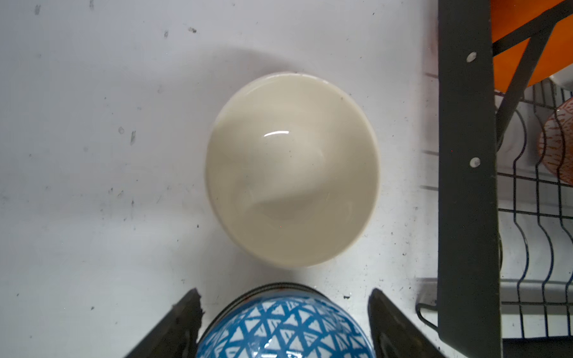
[request] Along the viewing direction, how far away is the spot at pixel [34, 122]?
[reply] Depth: 16.6 cm.
[request] In this picture, how far from the camera is the spot at pixel [293, 47]?
[reply] It's roughly 22.4 cm from the lens.
[request] How far away does the spot at pixel [154, 184] sit from the point where this was shot?
[reply] 18.2 cm, roughly.
[request] does the spot at pixel [170, 291] exceed 40 cm in distance from the camera
Reply YES or NO.
[reply] NO.
[request] Depth of the spot at pixel [319, 208] from the viewer?
[reply] About 18.1 cm from the camera.
[request] is the spot at pixel [378, 18] behind the spot at pixel [100, 326] depth-wise
Reply YES or NO.
[reply] YES.
[request] How far is the spot at pixel [319, 208] from the spot at pixel [100, 326]?
[reply] The distance is about 19.1 cm.
